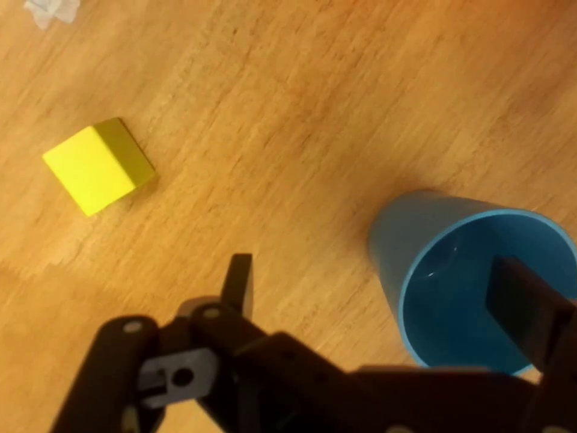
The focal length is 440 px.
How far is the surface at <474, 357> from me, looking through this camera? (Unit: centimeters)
20.0 cm.
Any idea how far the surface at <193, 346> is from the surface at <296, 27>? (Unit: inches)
6.8 in.
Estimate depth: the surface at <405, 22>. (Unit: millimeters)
227 mm.
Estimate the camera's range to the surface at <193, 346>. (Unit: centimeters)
11.1 cm.
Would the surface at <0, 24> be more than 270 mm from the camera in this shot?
No.
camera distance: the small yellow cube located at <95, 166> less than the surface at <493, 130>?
Yes.
